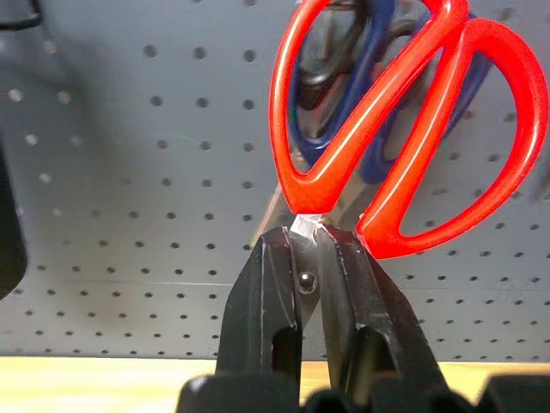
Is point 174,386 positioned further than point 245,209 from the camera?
Yes

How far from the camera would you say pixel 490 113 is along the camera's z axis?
182 mm

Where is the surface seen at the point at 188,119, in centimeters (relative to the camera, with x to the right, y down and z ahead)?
(-4.6, -4.9, 18.4)

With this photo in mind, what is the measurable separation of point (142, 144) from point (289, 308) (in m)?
0.157

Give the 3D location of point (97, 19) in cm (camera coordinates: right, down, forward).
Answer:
(-8.3, -8.9, 15.7)

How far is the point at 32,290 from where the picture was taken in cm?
26.0

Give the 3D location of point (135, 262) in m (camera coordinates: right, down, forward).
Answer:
(-0.099, 0.038, 0.241)

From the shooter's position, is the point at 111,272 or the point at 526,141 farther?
the point at 111,272

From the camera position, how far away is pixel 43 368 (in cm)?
28.8

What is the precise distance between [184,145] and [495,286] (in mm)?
247

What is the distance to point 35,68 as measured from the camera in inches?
6.60

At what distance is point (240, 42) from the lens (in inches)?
6.42

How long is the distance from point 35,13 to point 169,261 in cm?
15.8

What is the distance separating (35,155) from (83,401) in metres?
0.200

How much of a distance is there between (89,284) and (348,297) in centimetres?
24.4

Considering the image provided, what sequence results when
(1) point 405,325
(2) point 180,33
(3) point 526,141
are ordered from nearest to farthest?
(1) point 405,325, (3) point 526,141, (2) point 180,33

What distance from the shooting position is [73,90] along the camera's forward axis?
17.4 cm

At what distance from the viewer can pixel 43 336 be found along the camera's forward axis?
0.947 feet

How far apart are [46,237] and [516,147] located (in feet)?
0.864

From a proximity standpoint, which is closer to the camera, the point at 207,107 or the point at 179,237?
the point at 207,107

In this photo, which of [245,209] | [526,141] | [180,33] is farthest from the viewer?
[245,209]

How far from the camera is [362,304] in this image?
67mm

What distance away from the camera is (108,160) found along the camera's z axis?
0.647ft
